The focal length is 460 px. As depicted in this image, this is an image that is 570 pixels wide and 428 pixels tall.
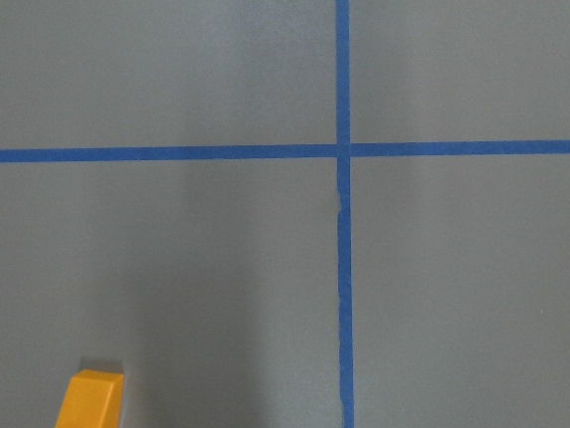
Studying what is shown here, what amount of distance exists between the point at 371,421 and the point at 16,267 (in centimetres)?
28.6

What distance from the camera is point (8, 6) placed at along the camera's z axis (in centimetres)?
35.1

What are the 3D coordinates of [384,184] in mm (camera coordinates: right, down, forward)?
(73, -22, 340)

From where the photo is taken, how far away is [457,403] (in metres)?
0.332

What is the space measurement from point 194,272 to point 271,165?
9.7 cm

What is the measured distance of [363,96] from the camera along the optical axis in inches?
13.51

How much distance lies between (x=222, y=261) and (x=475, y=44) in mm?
248

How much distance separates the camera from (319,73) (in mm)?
344

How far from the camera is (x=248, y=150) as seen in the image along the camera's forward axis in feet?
1.124

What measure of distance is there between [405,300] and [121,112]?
253mm

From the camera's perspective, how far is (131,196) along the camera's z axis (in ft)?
1.126

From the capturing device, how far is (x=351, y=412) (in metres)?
0.333

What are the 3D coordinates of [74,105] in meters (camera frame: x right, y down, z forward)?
(-0.160, -0.083, 0.347)

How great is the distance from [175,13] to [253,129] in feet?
0.353

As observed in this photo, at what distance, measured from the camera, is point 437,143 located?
0.340 m

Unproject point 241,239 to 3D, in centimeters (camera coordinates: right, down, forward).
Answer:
(-3.2, 1.9, 34.0)

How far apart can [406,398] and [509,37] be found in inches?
10.89

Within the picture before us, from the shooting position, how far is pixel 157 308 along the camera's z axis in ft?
1.113
